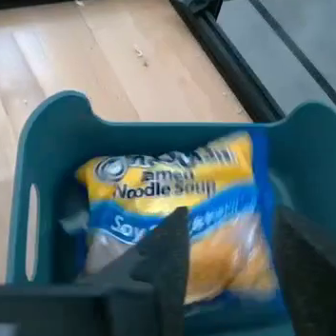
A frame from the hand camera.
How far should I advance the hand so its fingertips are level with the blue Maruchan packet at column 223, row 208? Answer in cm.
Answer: 9.1 cm.
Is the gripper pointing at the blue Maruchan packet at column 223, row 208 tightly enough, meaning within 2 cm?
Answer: No.
